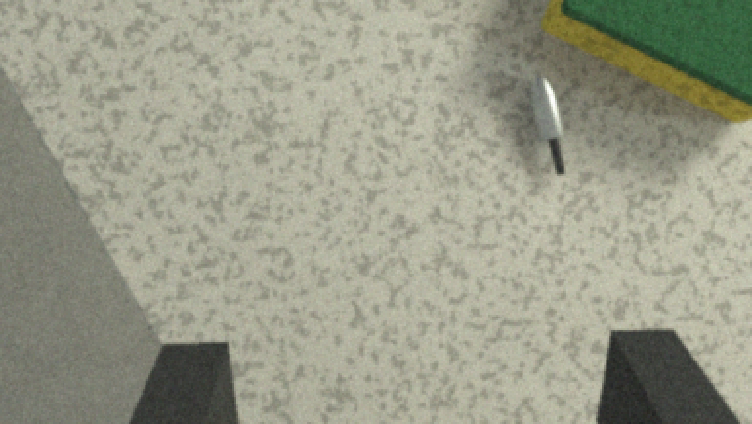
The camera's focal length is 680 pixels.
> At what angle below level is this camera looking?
About 84 deg.
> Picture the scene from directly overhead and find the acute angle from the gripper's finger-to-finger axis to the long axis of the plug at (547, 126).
About 78 deg.
